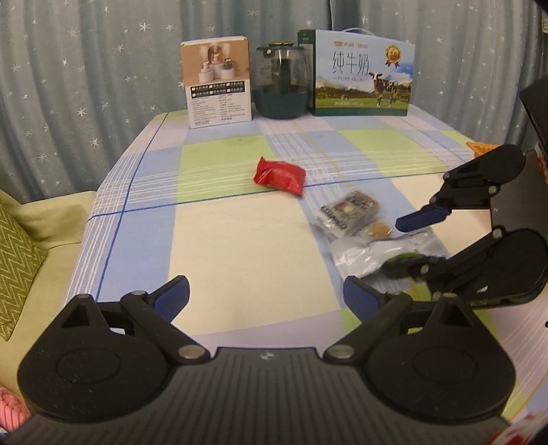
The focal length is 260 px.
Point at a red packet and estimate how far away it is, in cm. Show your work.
Pixel: (280, 175)
Edge pixels: (257, 169), (303, 182)
Size in pixels = sqrt((303 - 257)**2 + (182 - 169)**2) = 48 px
Real size ~ 6.0 cm
Depth = focal length * real size / size in pixels = 260 * 6.0 / 48 = 32.5 cm
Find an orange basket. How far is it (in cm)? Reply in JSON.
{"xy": [480, 149], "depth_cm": 30.8}
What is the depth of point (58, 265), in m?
0.630
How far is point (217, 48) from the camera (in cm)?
41.0
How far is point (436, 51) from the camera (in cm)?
62.0
